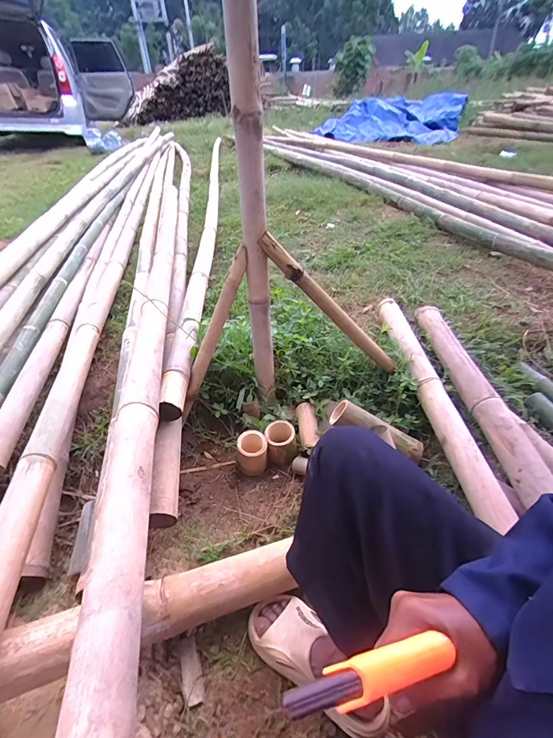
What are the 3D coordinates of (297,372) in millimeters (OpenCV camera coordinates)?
(64, 11, 1059)

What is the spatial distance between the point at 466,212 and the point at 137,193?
2145mm

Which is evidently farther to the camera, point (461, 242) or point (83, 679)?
point (461, 242)

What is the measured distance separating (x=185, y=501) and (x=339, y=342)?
63.7 cm

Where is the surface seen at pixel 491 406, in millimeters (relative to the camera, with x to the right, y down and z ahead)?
(549, 95, 898)

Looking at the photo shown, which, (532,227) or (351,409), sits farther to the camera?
(532,227)

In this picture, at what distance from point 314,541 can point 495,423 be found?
1.943 feet

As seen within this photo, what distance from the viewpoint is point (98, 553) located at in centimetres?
48.6

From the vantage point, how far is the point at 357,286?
58.88 inches

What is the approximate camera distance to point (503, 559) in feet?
1.15

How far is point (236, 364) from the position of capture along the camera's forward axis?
3.417 feet

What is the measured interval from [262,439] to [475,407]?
0.57m

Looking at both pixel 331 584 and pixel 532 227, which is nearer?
pixel 331 584

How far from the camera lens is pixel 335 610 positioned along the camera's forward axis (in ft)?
1.74

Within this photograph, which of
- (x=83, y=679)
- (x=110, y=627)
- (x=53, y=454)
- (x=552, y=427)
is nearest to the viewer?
(x=83, y=679)

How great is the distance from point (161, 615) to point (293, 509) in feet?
1.17

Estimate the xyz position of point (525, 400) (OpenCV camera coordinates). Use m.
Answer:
(0.736, 0.092, 1.041)

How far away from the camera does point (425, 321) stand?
1197 millimetres

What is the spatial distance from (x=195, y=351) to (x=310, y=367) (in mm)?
390

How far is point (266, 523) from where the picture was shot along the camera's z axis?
83.5 cm

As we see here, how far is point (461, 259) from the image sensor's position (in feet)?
5.16

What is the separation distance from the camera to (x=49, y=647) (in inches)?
21.30

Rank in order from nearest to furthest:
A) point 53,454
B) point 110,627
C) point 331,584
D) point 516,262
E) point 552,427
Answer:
point 110,627 < point 331,584 < point 53,454 < point 552,427 < point 516,262
